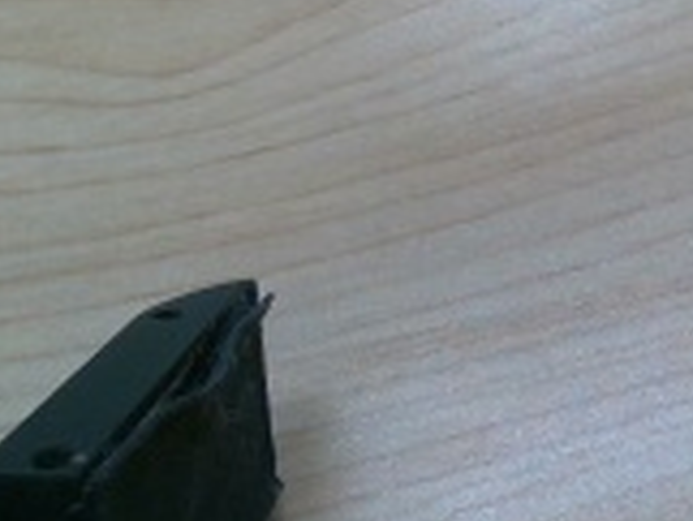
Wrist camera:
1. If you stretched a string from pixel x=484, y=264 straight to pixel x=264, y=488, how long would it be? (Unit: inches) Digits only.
1.5
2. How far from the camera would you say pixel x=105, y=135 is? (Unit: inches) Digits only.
5.4
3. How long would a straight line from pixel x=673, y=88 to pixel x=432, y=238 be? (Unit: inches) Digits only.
1.6
